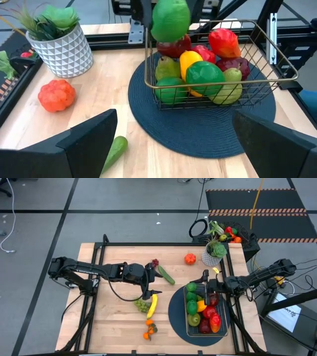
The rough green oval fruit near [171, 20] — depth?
~18.8 cm.
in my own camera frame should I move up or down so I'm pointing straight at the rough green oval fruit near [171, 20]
Up.
